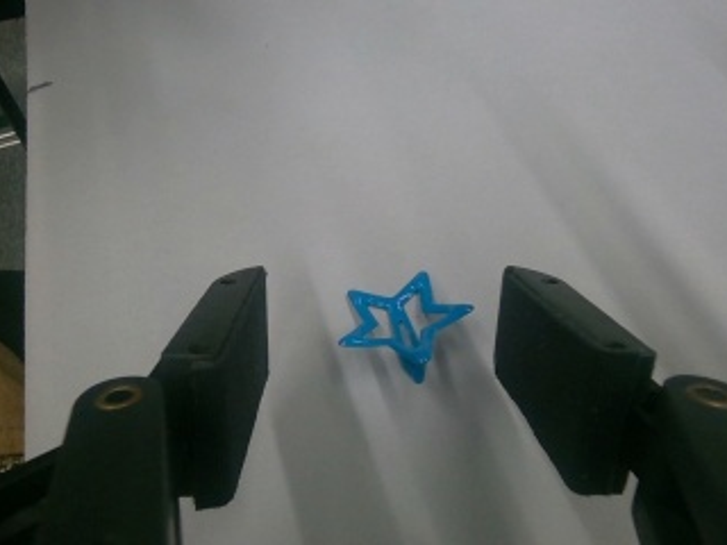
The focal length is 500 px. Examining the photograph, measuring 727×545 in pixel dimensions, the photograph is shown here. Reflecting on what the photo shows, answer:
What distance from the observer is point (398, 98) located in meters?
0.16

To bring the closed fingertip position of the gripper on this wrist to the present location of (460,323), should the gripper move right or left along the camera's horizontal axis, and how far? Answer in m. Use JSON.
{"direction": "right", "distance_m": 0.023}

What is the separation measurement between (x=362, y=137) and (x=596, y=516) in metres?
0.12

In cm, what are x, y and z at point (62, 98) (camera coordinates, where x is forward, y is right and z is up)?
(16.7, -10.7, 6.2)

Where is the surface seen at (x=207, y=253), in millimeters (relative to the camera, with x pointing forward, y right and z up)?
(136, -44, 5)

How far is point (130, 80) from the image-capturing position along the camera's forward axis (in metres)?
0.17

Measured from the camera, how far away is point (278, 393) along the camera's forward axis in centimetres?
11.8

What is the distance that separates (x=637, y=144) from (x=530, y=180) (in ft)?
0.11

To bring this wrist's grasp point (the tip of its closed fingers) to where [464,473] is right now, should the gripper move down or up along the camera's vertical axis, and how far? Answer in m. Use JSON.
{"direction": "down", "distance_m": 0.037}

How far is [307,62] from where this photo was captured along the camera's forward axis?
0.17 m

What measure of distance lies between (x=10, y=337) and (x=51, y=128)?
82 millimetres

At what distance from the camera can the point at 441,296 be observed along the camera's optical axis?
129 millimetres

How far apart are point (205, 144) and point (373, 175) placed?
5.6 centimetres

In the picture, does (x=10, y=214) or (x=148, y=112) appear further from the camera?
(x=10, y=214)

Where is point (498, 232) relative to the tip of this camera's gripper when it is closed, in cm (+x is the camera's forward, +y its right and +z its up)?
(2.4, 3.5, 1.7)

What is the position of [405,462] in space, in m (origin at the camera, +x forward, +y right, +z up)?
(0.110, 0.009, -0.042)

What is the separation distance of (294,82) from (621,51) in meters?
0.11

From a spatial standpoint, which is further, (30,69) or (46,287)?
(30,69)

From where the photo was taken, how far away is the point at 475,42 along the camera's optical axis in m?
0.17

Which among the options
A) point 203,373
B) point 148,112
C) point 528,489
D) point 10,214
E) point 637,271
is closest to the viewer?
point 203,373

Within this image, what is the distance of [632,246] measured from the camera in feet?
0.44

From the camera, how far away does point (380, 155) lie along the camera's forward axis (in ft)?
0.49

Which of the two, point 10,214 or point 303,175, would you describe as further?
point 10,214

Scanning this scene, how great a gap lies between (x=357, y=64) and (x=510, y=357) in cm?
12.2

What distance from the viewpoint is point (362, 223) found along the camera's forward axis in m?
0.14

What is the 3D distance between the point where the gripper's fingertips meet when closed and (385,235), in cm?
3.0

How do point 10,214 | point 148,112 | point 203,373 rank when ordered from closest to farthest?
point 203,373, point 148,112, point 10,214
